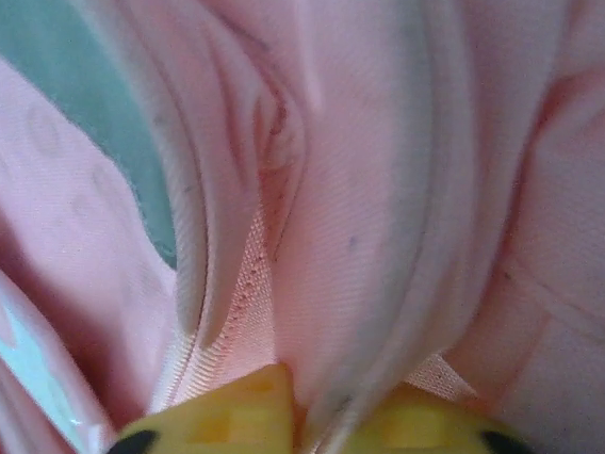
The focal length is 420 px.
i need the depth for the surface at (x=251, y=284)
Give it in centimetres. 8.9 centimetres
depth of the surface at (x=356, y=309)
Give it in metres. 0.069 metres
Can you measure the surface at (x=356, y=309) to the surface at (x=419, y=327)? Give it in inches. 0.4 inches
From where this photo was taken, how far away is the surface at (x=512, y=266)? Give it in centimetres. 6.7 centimetres
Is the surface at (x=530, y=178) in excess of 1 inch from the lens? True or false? true
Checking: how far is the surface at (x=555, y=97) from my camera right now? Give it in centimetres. 6.0 centimetres
